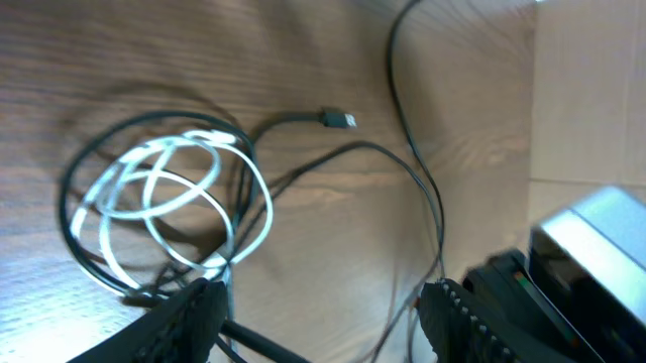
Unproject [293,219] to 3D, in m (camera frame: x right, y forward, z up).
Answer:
(-0.029, 0.296, -0.034)

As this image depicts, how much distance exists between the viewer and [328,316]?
338 mm

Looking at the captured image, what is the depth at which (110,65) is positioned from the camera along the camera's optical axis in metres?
0.19

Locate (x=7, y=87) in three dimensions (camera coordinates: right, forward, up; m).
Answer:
(-0.159, 0.163, 0.048)

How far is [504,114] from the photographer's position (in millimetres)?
647

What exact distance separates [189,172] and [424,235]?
34.1cm

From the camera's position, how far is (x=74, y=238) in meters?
0.19

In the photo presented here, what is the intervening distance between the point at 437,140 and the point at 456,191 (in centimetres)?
10.4

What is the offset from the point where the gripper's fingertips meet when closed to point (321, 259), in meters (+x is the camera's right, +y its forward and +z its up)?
(-0.003, 0.229, -0.043)

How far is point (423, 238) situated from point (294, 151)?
0.850ft

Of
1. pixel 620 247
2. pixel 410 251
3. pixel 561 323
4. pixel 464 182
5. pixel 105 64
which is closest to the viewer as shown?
pixel 620 247

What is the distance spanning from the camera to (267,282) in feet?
0.93

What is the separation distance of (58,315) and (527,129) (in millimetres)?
877

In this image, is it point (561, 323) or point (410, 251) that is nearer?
point (561, 323)

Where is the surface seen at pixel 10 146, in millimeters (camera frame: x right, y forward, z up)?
(-160, 165, 18)

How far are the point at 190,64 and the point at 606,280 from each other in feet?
0.79

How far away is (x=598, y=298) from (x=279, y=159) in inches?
9.14

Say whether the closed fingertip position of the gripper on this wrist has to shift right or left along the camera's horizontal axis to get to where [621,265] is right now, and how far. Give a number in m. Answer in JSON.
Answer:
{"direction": "right", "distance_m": 0.068}

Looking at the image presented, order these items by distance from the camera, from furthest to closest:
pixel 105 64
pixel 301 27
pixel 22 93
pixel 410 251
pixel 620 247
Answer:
pixel 410 251 > pixel 301 27 > pixel 105 64 > pixel 22 93 > pixel 620 247

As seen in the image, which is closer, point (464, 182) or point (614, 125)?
point (464, 182)

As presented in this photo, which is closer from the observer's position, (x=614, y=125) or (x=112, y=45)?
(x=112, y=45)

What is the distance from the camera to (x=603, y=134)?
0.68m

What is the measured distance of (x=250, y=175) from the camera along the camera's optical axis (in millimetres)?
263

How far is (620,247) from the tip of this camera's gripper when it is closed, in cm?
7.5

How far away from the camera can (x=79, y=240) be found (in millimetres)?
188

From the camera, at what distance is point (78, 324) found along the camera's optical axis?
190mm

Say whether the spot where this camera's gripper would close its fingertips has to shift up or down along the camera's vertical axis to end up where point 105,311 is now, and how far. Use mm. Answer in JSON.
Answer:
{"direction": "down", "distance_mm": 46}
